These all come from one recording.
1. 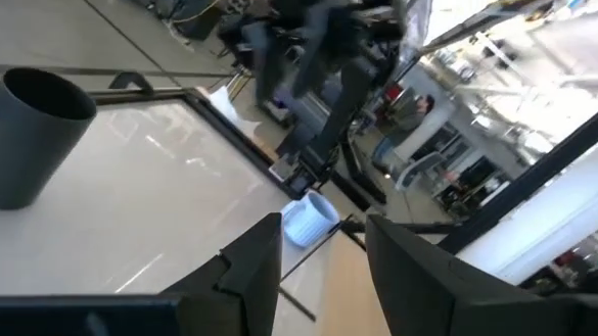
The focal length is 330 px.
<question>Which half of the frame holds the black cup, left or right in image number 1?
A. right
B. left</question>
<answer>B.</answer>
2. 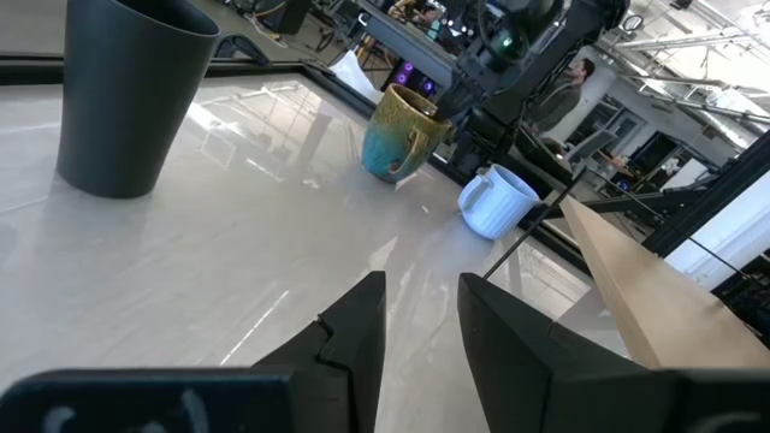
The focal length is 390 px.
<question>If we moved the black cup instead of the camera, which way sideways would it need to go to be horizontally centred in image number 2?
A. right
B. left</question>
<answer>A.</answer>
